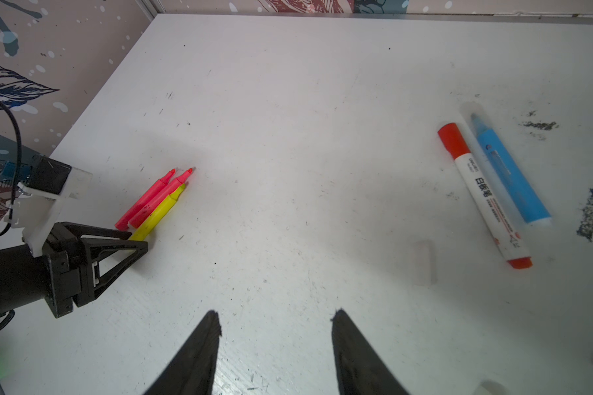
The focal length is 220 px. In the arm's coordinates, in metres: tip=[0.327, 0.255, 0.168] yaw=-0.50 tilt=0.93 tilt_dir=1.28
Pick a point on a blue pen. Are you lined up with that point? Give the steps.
Blue pen: pixel (528, 203)
Where the gripper would land if lowered straight down: (315, 311)
Offset right in the image ≈ 0.202 m
Offset up in the image ≈ 0.082 m
Image right, in the arm's axes = (cos(yaw), sin(yaw)) = (cos(-0.50), sin(-0.50)) = (0.878, -0.479)
Image up, in the arm's axes = (-sin(yaw), cos(yaw)) = (0.479, 0.878)
Move = offset right × image right + offset up × image up = 0.202 × (0.878, -0.479) + 0.082 × (0.479, 0.878) = (0.217, -0.025) m
New position = tip + move = (0.327, 0.255) + (0.217, -0.025) = (0.544, 0.230) m
Distance to move = √(0.217² + (-0.025)²) = 0.218 m
Lined up (within 0.02 m)? 0.218 ≥ 0.02, so no
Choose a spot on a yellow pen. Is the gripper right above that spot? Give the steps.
Yellow pen: pixel (150, 223)
Where the gripper would land if lowered straight down: (315, 311)
Offset right in the image ≈ -0.230 m
Offset up in the image ≈ 0.109 m
Image right, in the arm's axes = (cos(yaw), sin(yaw)) = (cos(-0.50), sin(-0.50)) = (0.878, -0.479)
Image up, in the arm's axes = (-sin(yaw), cos(yaw)) = (0.479, 0.878)
Move = offset right × image right + offset up × image up = -0.230 × (0.878, -0.479) + 0.109 × (0.479, 0.878) = (-0.150, 0.206) m
New position = tip + move = (0.327, 0.255) + (-0.150, 0.206) = (0.177, 0.461) m
Distance to move = √((-0.150)² + 0.206²) = 0.255 m
Lined up (within 0.02 m)? 0.255 ≥ 0.02, so no
